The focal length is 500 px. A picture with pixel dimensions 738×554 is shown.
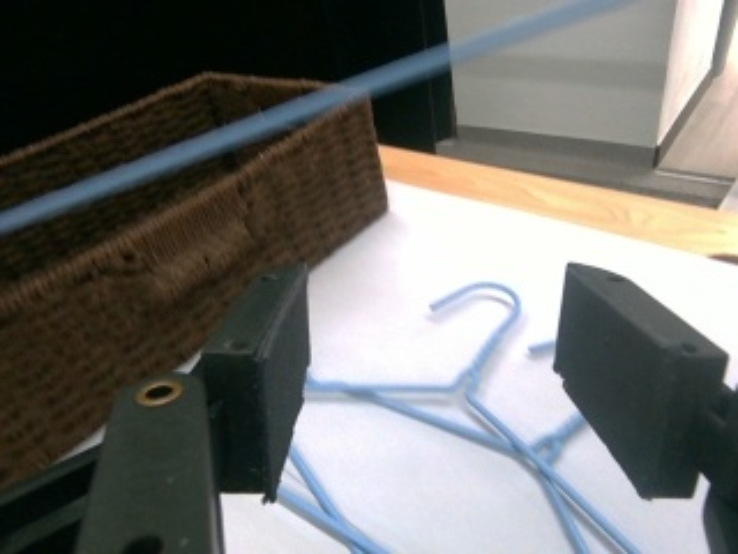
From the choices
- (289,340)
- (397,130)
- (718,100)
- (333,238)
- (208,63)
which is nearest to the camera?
(289,340)

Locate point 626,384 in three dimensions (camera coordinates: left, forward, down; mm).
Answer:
(-41, 78, 17)

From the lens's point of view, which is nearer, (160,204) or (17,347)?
(17,347)

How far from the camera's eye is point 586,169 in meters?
1.707

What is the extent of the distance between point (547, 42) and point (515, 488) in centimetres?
170.4

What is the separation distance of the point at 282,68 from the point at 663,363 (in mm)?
1222

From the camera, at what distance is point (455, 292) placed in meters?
0.372

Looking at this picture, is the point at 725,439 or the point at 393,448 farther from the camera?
the point at 393,448

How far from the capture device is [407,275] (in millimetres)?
412

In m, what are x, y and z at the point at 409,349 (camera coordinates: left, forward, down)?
(-0.028, 0.348, 0.050)

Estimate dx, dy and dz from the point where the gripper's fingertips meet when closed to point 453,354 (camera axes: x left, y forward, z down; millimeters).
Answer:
(-44, 224, 46)

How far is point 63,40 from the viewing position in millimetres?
768

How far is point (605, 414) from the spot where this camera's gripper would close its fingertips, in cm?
4.2

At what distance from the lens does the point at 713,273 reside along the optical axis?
0.342m

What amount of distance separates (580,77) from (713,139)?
0.533 meters

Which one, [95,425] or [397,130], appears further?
[397,130]

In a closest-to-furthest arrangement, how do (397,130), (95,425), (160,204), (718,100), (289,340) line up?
(289,340) < (95,425) < (160,204) < (397,130) < (718,100)

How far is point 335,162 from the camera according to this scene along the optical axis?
0.422 m

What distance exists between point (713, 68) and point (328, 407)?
2.321 m

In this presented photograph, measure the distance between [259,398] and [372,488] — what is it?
0.225 metres

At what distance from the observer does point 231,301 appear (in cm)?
39.7

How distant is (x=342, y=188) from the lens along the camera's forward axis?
439mm

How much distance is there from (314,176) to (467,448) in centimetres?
24.2

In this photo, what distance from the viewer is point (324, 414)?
0.320m

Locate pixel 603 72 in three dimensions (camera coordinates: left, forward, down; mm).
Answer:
(-751, 1569, -655)

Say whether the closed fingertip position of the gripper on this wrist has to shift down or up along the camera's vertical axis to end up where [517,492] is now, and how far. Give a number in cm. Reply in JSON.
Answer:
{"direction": "down", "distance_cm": 10.5}

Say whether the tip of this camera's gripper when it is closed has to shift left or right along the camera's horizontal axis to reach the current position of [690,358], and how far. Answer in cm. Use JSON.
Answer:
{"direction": "right", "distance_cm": 3.1}
